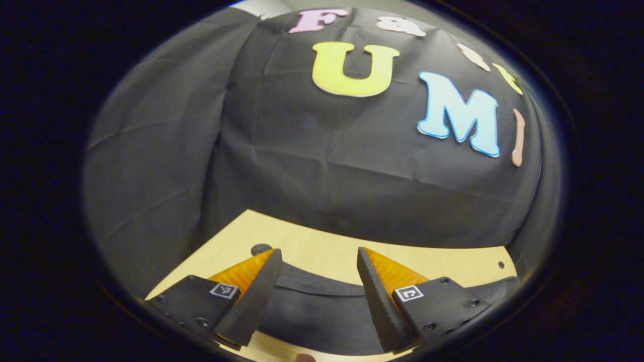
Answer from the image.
camera proximity the spot at [276, 163] vs the table at [443, 261] ... the table at [443, 261]
the spot at [270, 152] depth from viewpoint ... 72cm
viewer distance to the spot at [229, 197] ... 96cm
real distance the table at [443, 261] to the spot at [339, 206] ... 47cm
est. distance the spot at [270, 152] to the spot at [276, 163] ... 7cm
d(the spot at [229, 197], the spot at [438, 270]) ... 118cm
